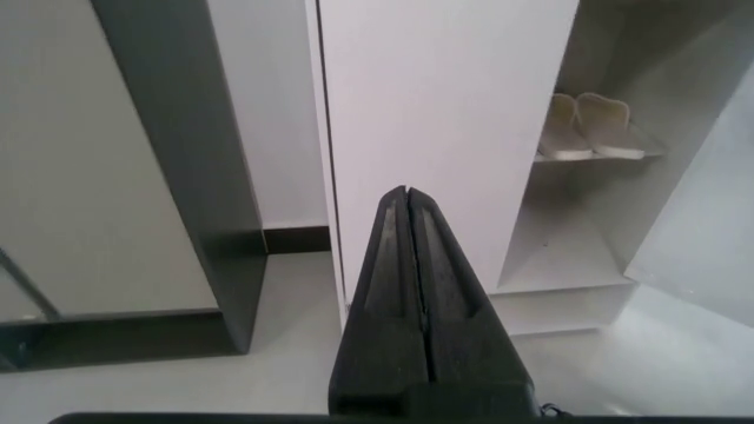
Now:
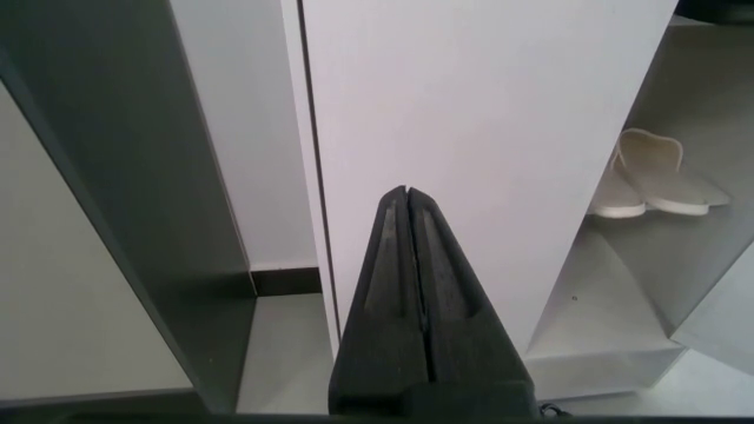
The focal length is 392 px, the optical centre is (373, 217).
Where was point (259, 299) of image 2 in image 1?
[270, 257]
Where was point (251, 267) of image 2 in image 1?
[263, 226]
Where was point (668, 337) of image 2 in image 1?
[622, 274]
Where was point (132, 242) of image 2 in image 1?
[179, 168]
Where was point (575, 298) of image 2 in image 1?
[545, 245]
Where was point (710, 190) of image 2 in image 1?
[650, 143]
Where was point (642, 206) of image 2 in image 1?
[589, 152]
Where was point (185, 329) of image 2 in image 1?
[214, 254]
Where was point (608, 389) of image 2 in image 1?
[574, 325]
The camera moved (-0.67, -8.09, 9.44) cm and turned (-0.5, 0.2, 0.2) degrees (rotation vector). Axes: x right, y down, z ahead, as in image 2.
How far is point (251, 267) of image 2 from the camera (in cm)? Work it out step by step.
Same point in image 1: (263, 226)
Lens distortion: small
Without the rotation = (263, 226) rotated by (0.5, -0.2, -0.2) degrees = (262, 223)
Disparity in y = 223 - 267 = -44 px
Pixels from centre = 223 - 217 = 6 px
Depth = (focal length * move down - pixels from centre * move ahead) / disparity = (392 * (-8.09) - 6 * 9.44) / (-44) = (-3171.28 - 56.64) / (-44) = -3227.92 / (-44) = 73.4 cm
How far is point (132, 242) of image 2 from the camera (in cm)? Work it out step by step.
Same point in image 1: (179, 168)
Lens distortion: small
Without the rotation = (179, 168) rotated by (0.5, -0.2, -0.2) degrees = (177, 165)
Disparity in y = 165 - 242 = -77 px
Pixels from centre = 165 - 217 = -52 px
Depth = (focal length * move down - pixels from centre * move ahead) / disparity = (392 * (-8.09) - (-52) * 9.44) / (-77) = (-3171.28 - (-490.88)) / (-77) = -2680.4 / (-77) = 34.8 cm
